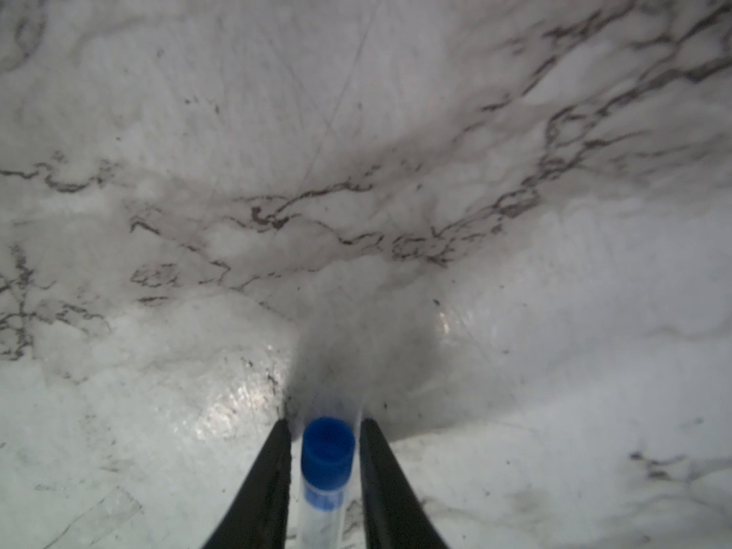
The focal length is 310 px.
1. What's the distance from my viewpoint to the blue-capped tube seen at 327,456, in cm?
About 8.9 centimeters.
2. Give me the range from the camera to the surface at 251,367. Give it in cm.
About 8.8 centimeters.
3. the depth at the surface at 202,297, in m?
About 0.080 meters.
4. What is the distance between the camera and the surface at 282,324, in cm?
About 8.4 centimeters.
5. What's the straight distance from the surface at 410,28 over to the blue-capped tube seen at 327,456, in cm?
About 10.1 centimeters.
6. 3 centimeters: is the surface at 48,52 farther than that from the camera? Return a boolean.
True
